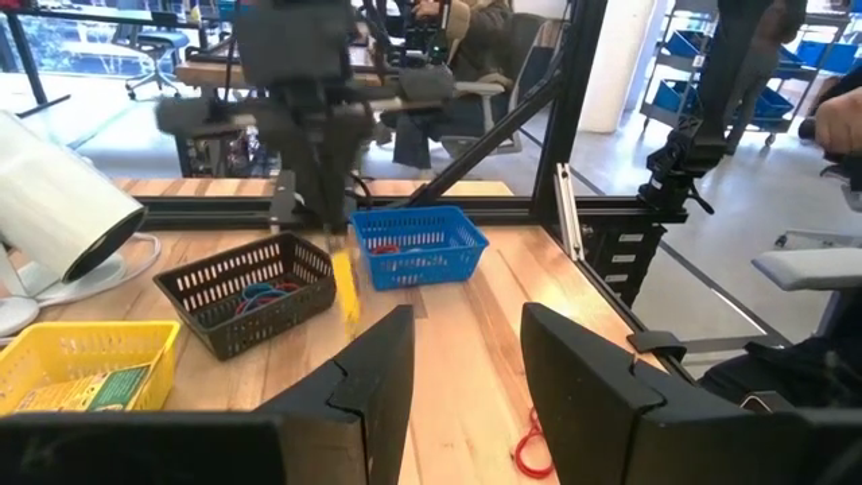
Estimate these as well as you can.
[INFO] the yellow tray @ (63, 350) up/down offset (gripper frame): 138 mm down
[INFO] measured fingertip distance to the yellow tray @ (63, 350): 385 mm
